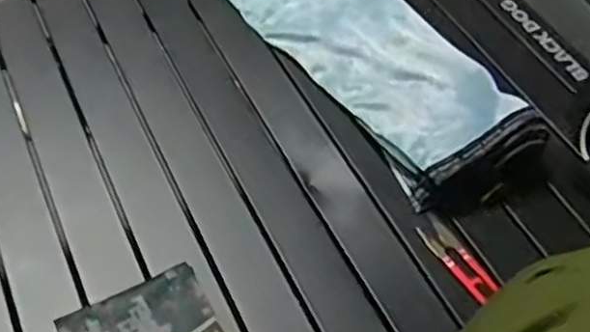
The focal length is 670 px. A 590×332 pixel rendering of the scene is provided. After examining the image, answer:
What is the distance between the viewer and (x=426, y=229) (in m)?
0.66

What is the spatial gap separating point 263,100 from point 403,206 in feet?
0.63

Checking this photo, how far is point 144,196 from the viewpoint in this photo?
648 mm

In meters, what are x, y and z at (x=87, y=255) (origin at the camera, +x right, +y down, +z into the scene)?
(-0.190, 0.082, 0.604)

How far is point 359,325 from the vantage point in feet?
1.96

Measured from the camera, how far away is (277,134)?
0.72 metres

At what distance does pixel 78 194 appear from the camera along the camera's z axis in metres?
0.64

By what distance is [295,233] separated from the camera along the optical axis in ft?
2.12

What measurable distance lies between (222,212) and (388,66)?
249mm

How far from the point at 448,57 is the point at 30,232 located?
47.9 cm

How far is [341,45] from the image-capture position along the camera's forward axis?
0.77 meters

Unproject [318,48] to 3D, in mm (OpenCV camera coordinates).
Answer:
(26, -135, 772)

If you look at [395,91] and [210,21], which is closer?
[395,91]

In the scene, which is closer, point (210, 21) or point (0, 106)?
point (0, 106)

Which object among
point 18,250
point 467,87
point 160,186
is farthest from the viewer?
point 467,87

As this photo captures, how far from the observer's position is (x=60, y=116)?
69.3cm

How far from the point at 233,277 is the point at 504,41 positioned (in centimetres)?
47.8

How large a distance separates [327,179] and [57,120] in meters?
0.29

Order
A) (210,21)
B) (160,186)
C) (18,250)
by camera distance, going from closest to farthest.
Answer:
(18,250), (160,186), (210,21)

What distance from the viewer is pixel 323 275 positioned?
0.62m

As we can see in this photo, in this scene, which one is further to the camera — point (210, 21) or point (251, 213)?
point (210, 21)

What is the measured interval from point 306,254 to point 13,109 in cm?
34.7

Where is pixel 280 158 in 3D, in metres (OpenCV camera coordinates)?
(-0.016, -0.008, 0.700)
